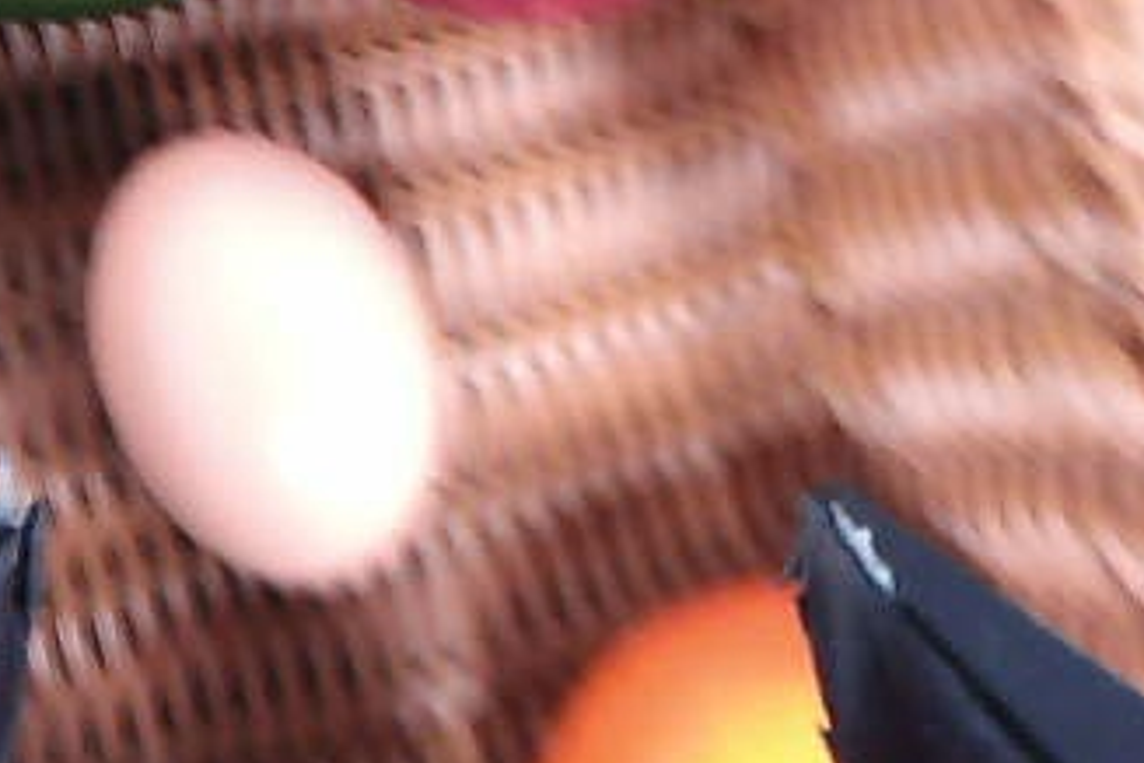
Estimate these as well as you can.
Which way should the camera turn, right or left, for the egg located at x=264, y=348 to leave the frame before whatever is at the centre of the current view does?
right
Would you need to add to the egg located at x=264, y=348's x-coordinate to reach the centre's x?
yes
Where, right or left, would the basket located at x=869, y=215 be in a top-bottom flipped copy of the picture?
right
